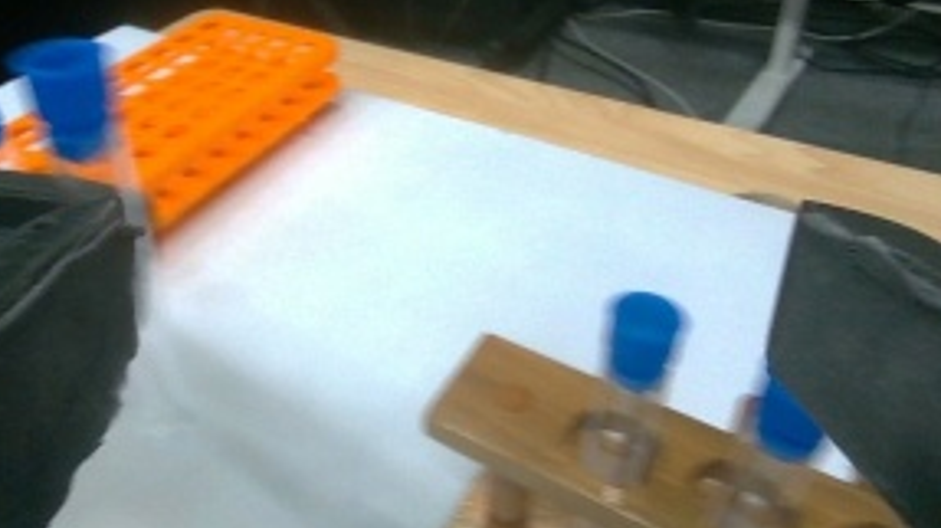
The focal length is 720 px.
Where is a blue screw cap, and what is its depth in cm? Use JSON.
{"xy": [788, 431], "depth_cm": 14.0}
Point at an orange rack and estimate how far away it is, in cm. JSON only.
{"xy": [224, 86], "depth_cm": 43.6}
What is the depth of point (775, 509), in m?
0.152
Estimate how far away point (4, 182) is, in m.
0.156
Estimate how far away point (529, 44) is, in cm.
181.4
